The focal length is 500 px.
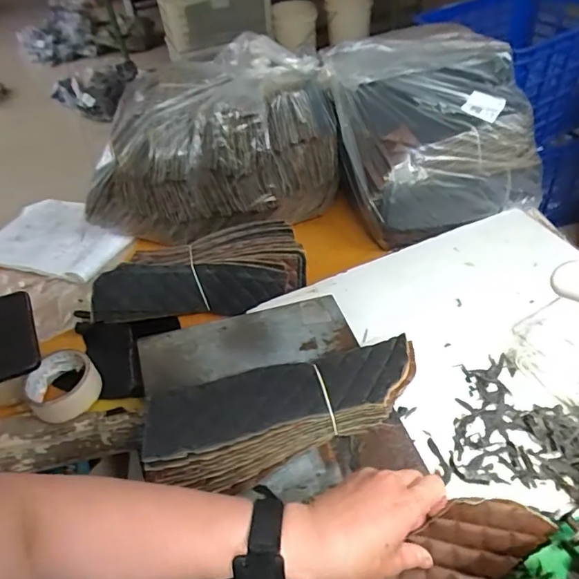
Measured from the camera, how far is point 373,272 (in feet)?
2.22

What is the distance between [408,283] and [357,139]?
0.24 m

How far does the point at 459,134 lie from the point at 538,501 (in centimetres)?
48.3

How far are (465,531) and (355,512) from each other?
11.2 centimetres

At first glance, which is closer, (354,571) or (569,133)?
(354,571)

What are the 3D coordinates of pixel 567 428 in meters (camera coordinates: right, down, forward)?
(0.265, 0.133, 0.476)

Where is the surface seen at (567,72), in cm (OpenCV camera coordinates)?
(80.7, -63.1, 144.9)

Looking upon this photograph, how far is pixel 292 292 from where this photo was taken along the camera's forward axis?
2.201 feet

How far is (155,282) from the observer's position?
2.220 feet

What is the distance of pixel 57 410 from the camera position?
2.002 ft

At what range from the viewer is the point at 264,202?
76.2cm

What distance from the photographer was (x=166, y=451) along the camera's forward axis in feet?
1.49

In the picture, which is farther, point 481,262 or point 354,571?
point 481,262

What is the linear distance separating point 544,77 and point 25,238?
1399mm

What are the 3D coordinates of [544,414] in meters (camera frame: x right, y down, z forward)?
(0.255, 0.125, 0.499)

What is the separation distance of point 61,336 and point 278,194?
1.253 feet

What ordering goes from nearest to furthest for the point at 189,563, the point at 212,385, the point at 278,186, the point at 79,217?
the point at 189,563 < the point at 212,385 < the point at 278,186 < the point at 79,217

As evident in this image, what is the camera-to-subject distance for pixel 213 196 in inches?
29.86

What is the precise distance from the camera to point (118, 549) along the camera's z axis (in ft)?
1.09

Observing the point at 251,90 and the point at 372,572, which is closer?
the point at 372,572

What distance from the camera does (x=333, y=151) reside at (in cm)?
76.6

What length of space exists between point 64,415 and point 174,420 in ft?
0.72

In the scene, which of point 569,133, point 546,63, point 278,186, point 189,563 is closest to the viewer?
point 189,563
